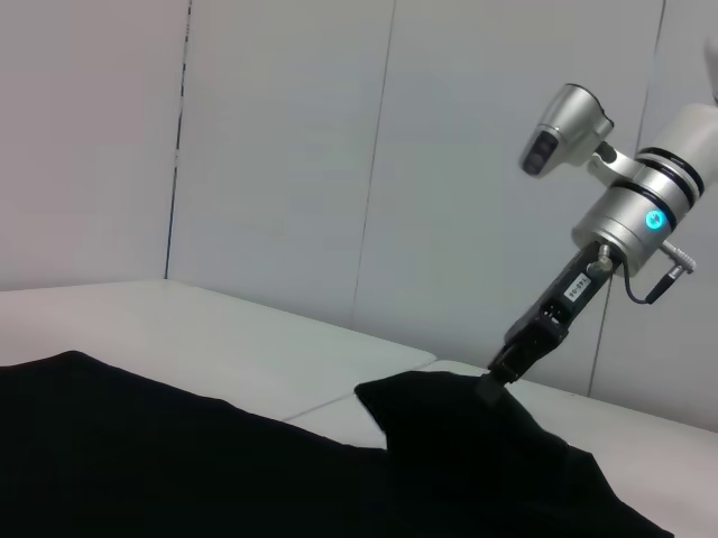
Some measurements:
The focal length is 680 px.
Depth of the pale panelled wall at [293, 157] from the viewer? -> ~109.3 centimeters
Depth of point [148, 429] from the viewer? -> ~58.9 centimeters
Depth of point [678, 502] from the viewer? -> ~60.1 centimeters
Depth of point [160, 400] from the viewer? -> ~65.4 centimeters
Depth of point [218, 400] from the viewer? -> ~67.2 centimeters
